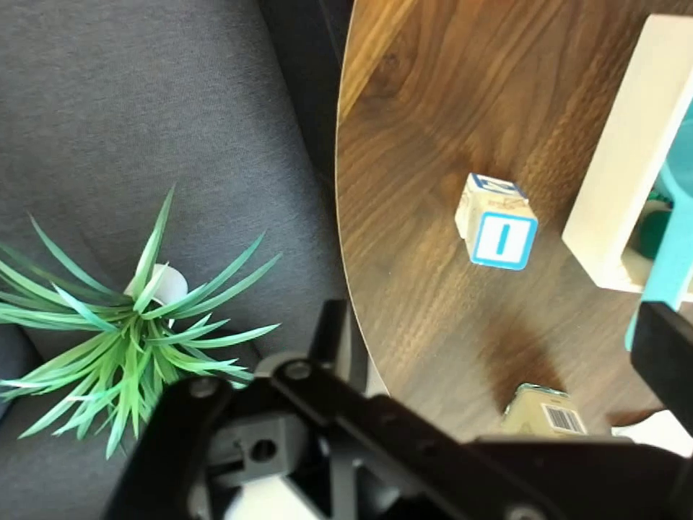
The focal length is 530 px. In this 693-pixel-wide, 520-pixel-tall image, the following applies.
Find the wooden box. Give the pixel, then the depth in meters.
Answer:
(633, 145), 0.260 meters

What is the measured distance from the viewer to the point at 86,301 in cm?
96.4

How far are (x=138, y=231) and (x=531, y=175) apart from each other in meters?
0.86

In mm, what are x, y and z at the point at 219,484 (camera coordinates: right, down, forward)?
(-24, 43, 104)

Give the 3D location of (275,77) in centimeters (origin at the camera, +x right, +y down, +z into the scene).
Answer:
(-11.7, -30.4, 89.8)

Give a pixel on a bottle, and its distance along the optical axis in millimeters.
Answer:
(545,411), 356 millimeters

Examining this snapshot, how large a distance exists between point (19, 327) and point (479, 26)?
3.806 ft

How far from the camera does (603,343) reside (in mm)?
365

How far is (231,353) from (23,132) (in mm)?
517

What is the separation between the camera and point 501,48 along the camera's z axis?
277 millimetres

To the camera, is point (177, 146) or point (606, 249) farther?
point (177, 146)

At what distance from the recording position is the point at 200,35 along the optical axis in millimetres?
868

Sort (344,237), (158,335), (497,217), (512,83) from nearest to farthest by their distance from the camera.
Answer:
(497,217), (512,83), (344,237), (158,335)

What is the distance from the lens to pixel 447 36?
10.87 inches

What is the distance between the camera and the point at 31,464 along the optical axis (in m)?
1.04

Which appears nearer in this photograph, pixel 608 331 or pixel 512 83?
pixel 512 83

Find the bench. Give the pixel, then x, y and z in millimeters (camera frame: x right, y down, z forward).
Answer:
(423, 302), at (52, 29, 352)

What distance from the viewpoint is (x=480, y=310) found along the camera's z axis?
1.160ft

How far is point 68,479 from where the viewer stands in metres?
1.06

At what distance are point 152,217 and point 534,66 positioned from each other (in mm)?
854
